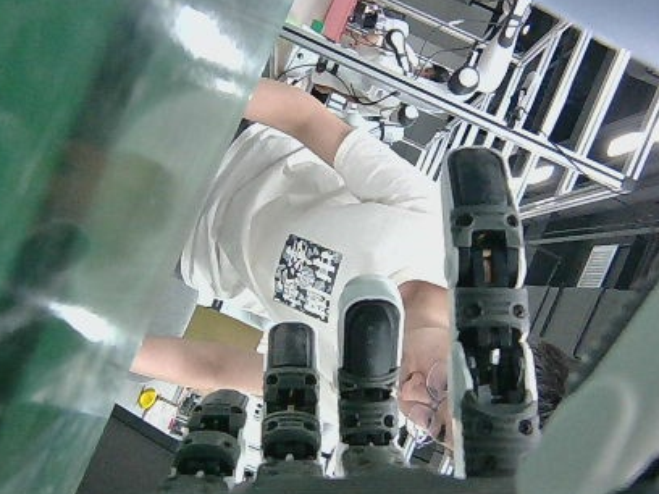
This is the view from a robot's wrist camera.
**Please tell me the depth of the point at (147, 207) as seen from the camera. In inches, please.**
Roughly 6.6in from the viewpoint.

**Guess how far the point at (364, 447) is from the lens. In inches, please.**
Its depth is about 9.2in.

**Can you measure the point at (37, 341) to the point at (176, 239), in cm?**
Around 8.4cm.

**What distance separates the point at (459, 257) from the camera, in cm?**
I'd say 20.1cm.

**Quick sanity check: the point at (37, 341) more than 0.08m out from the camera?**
Yes

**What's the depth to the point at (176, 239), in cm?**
Close to 21.6cm.

